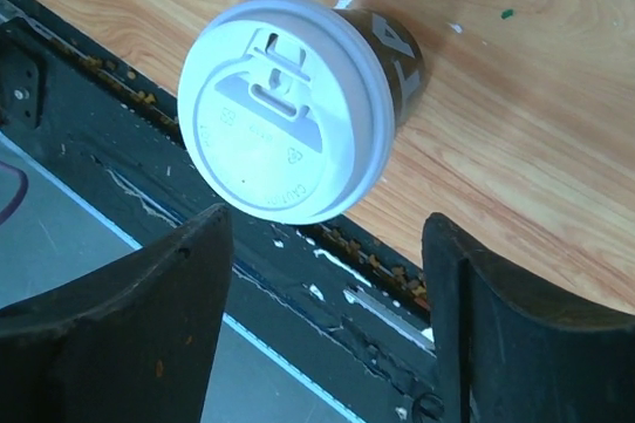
<question>Need depth of the white lid from the camera. Don't use digits.</question>
<answer>eighteen centimetres</answer>
